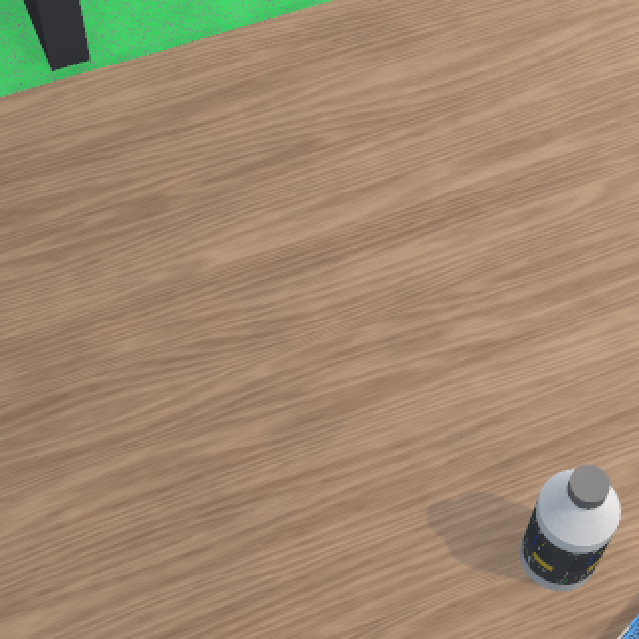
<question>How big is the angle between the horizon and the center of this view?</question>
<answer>59°</answer>
